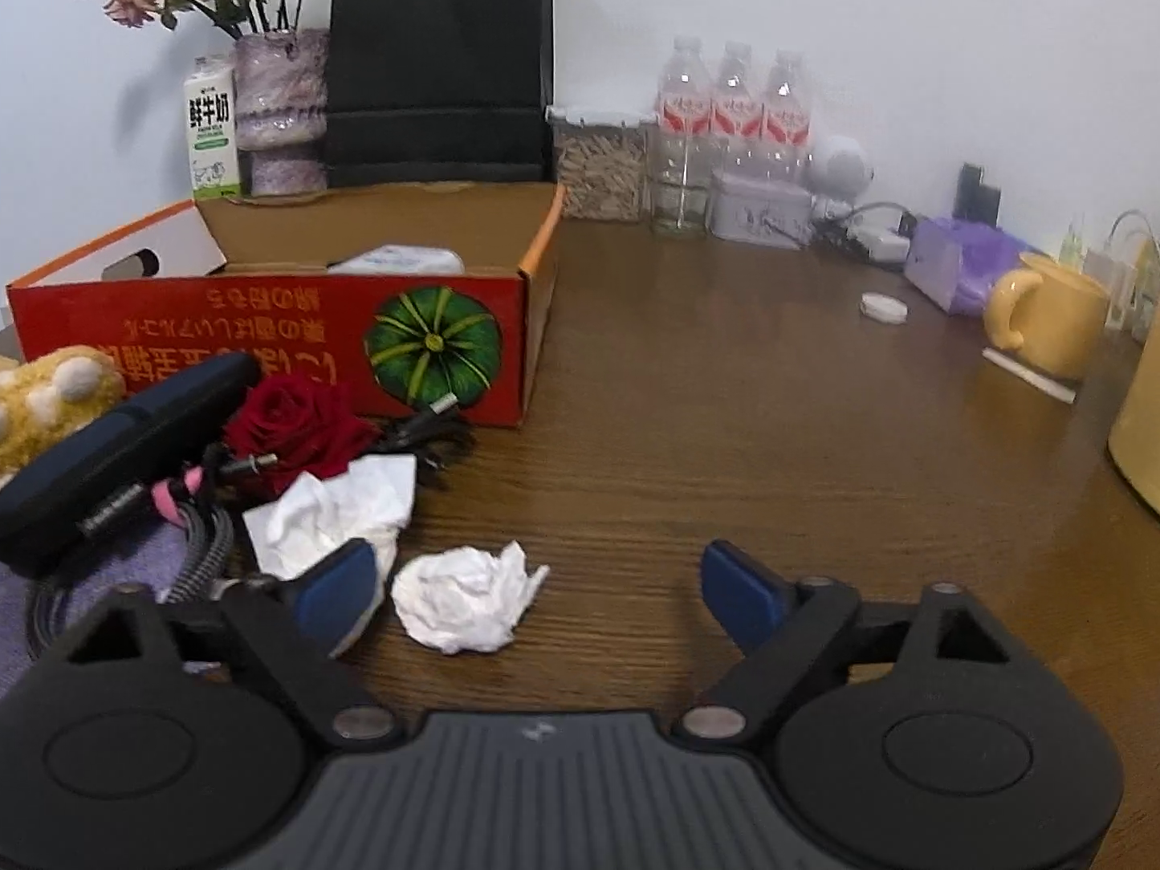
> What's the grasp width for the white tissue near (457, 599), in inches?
1.6 inches
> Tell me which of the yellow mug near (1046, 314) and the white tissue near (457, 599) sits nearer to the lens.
the white tissue
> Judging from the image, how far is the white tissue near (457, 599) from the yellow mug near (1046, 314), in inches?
18.5 inches
